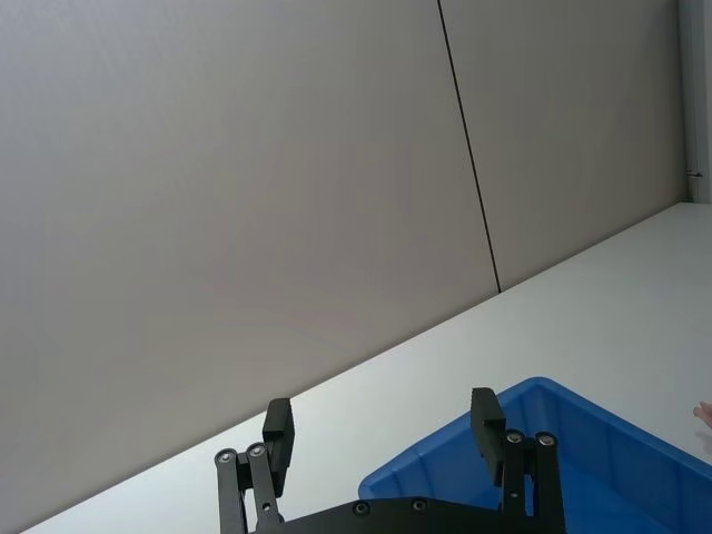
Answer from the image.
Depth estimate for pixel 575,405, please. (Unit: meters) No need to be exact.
0.32 m
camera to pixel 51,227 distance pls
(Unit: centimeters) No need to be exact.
44 cm
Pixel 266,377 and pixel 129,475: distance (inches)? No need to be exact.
7 in
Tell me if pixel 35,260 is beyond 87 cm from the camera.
no
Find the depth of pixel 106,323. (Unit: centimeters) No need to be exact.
47 cm
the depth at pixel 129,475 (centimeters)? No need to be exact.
50 cm
